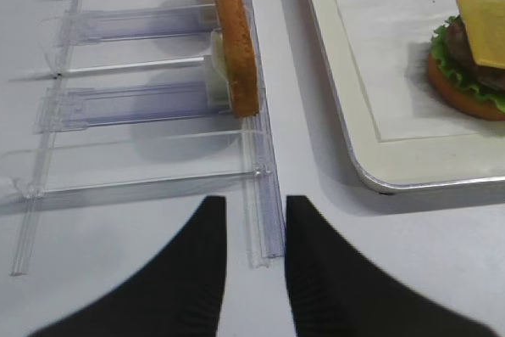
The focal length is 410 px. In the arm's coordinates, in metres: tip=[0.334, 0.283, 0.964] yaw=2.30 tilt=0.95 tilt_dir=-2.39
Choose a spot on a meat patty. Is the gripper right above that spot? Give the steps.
Meat patty: at (458, 42)
Where the gripper would land: (262, 318)
Offset right in the picture ≈ 0.157 m
Offset up in the picture ≈ 0.188 m
Picture right, in the arm's axes = (cos(yaw), sin(yaw)) = (cos(2.30), sin(2.30)) = (-0.666, 0.746)
Picture up, in the arm's axes = (-sin(yaw), cos(yaw)) = (-0.746, -0.666)
Move = offset right · picture right + offset up · picture up = 0.157 · (-0.666, 0.746) + 0.188 · (-0.746, -0.666) = (-0.245, -0.008) m
Target = tip + move = (0.334, 0.283) + (-0.245, -0.008) = (0.089, 0.275) m
Distance to move = √((-0.245)² + (-0.008)²) = 0.245 m
Lined up (within 0.02 m)? 0.245 ≥ 0.02, so no
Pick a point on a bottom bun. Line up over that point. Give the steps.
Bottom bun: at (468, 103)
Where the gripper would land: (262, 318)
Offset right in the picture ≈ 0.166 m
Offset up in the picture ≈ 0.151 m
Picture right, in the arm's axes = (cos(yaw), sin(yaw)) = (cos(2.30), sin(2.30)) = (-0.666, 0.746)
Picture up, in the arm's axes = (-sin(yaw), cos(yaw)) = (-0.746, -0.666)
Move = offset right · picture right + offset up · picture up = 0.166 · (-0.666, 0.746) + 0.151 · (-0.746, -0.666) = (-0.223, 0.023) m
Target = tip + move = (0.334, 0.283) + (-0.223, 0.023) = (0.111, 0.306) m
Distance to move = √((-0.223)² + 0.023²) = 0.224 m
Lined up to begin with (within 0.02 m)? 0.224 ≥ 0.02, so no
